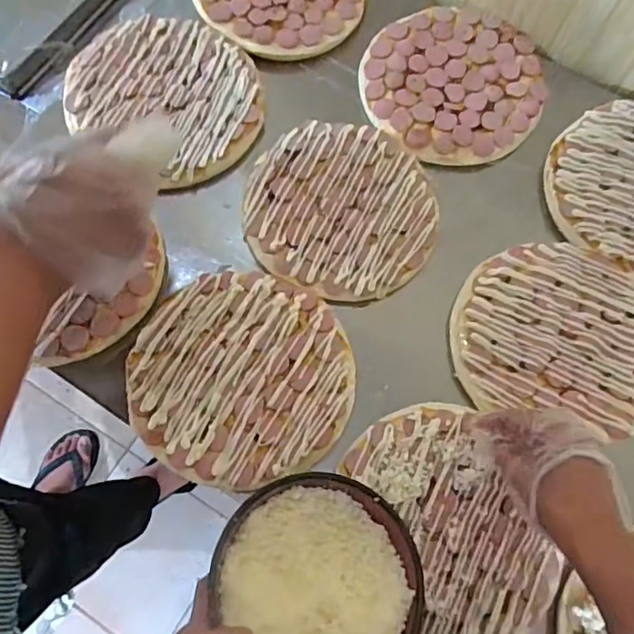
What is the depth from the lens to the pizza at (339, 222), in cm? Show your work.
Edge pixels: (241, 210), (439, 210)
Real size across the line of sight ≈ 20.0 cm
Apparent size = 439 - 241 = 198 px
Focal length ≈ 570 px
Distance from the camera = focal length * real size / apparent size = 570 * 20.0 / 198 = 57.6 cm
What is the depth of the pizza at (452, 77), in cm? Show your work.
Edge pixels: (359, 88), (546, 88)
Real size across the line of sight ≈ 21.0 cm
Apparent size = 546 - 359 = 187 px
Distance from the camera = focal length * real size / apparent size = 570 * 21.0 / 187 = 64.0 cm
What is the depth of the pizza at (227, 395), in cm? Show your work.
Edge pixels: (125, 381), (356, 381)
Real size across the line of sight ≈ 21.0 cm
Apparent size = 356 - 125 = 231 px
Distance from the camera = focal length * real size / apparent size = 570 * 21.0 / 231 = 51.8 cm
